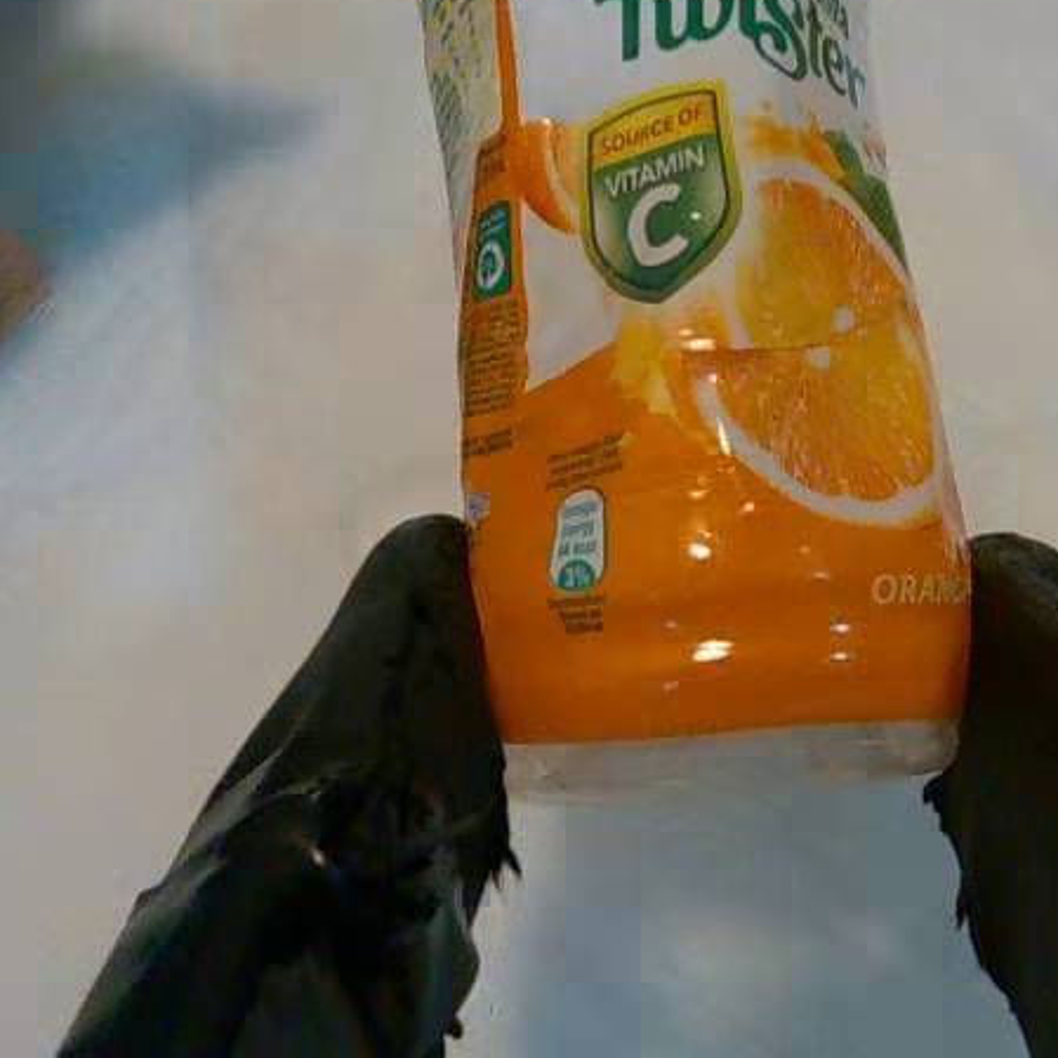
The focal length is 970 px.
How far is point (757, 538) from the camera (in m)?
0.076
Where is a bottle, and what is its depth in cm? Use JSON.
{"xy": [703, 401], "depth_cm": 8.0}
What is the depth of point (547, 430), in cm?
8.5
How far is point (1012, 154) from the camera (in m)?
0.231
